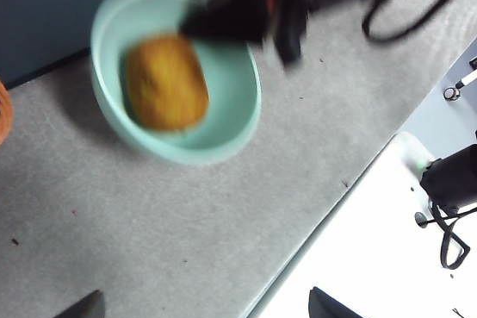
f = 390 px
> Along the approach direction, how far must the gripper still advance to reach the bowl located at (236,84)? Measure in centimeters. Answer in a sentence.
To be level with the bowl located at (236,84), the gripper must still advance 24 cm.
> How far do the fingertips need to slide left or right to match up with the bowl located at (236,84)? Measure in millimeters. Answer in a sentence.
To line the gripper up with the bowl located at (236,84), it needs to move 23 mm to the right.
